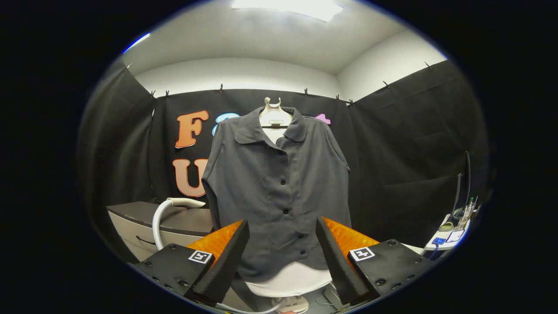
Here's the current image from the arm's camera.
Input: In this picture, how far from the camera is the dark grey short-sleeved button-front shirt at (x=279, y=192)? No need to be exact.
Output: 39cm
Input: What is the direct line distance between the dark grey short-sleeved button-front shirt at (x=279, y=192) and the point at (x=330, y=123)? No need to be exact.
Output: 106cm
Input: what depth is the point at (x=297, y=165) at
No need to be exact.
Output: 42cm
Input: Along the viewing direction, how far away is the point at (x=319, y=210)? No need to be exact.
Output: 40cm
Input: For the point at (x=289, y=70) and the point at (x=269, y=91), how much farther from the camera is the first? No need to be exact.
Output: 59cm
Input: Which one is more in the foreground, the point at (x=330, y=123) or the point at (x=311, y=235)?
Output: The point at (x=311, y=235)
Input: Can you tell if the point at (x=229, y=106) is more than 50cm away from the camera?
Output: Yes
Input: Please estimate how far the point at (x=319, y=210) lies from the point at (x=229, y=106). No need to be exact.
Output: 110cm
